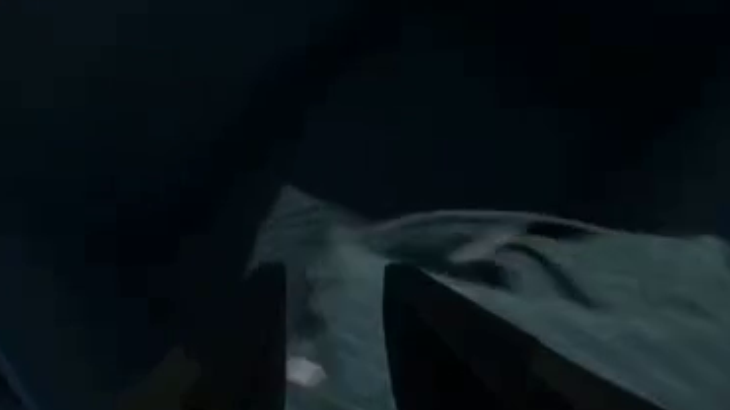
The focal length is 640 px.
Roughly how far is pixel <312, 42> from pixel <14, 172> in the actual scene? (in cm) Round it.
21 cm or so.
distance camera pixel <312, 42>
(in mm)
Approximately 436 mm.
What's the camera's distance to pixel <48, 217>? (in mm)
Approximately 336 mm.
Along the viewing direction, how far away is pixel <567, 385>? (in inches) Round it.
It's 3 in away.
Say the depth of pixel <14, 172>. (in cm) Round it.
Maybe 31 cm.
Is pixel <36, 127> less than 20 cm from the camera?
nope
